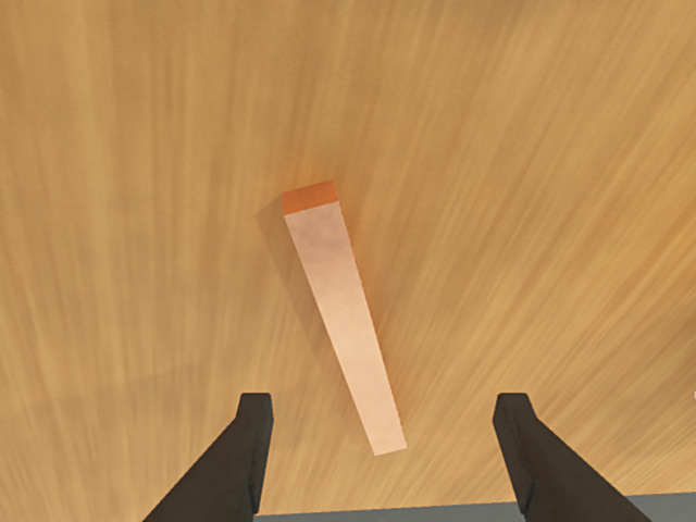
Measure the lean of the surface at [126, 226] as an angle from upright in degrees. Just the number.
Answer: 90
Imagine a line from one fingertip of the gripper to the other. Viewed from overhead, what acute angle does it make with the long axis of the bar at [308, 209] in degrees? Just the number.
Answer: 78
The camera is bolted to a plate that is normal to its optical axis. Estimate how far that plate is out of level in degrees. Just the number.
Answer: 42
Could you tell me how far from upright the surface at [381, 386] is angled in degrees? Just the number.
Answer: 90
